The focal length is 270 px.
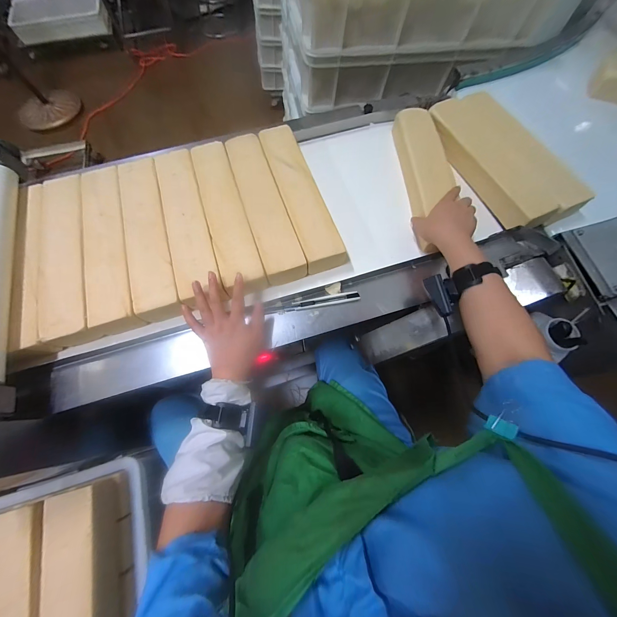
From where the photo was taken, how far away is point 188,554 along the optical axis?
0.953 feet

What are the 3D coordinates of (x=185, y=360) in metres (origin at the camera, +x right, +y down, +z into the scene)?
(-0.227, 0.097, 0.496)

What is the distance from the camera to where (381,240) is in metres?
0.561

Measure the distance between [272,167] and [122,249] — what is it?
32.7cm

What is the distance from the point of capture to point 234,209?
520mm

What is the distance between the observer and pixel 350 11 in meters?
0.598

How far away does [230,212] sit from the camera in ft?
1.701

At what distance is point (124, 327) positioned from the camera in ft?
1.642

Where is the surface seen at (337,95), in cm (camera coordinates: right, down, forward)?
(8.1, -59.4, 74.6)

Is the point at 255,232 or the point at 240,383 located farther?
the point at 255,232

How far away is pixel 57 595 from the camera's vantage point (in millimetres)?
387

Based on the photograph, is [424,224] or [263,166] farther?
[263,166]

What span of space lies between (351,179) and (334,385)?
1.598 ft

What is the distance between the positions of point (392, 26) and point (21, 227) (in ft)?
2.959

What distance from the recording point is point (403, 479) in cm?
25.2

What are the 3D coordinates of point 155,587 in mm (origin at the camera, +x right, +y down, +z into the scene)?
(-152, 278, 267)

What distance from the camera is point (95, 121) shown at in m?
1.735

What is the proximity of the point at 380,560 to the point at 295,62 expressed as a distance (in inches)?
44.57

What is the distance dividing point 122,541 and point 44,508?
0.436 ft

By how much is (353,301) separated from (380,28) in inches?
25.90

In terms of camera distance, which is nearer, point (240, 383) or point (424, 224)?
point (240, 383)
